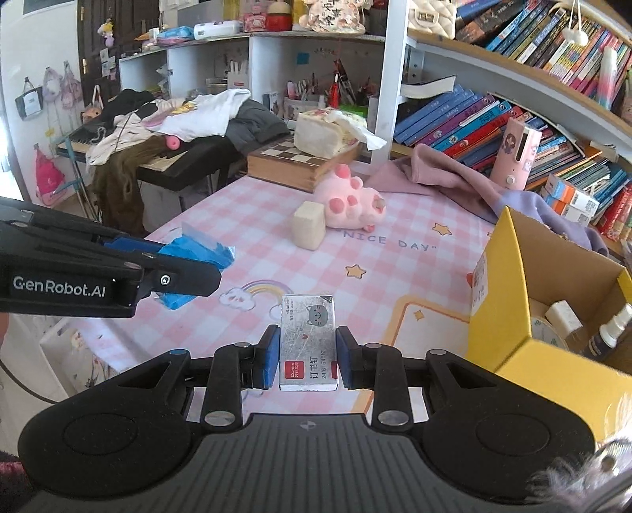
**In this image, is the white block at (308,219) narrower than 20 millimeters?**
no

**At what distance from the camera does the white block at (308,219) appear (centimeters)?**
37.0 centimeters.

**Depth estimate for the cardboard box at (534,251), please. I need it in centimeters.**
The cardboard box at (534,251) sits about 30.7 centimeters away.

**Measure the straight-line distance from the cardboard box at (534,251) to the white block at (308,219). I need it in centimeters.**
Somewhere around 31.1 centimeters.

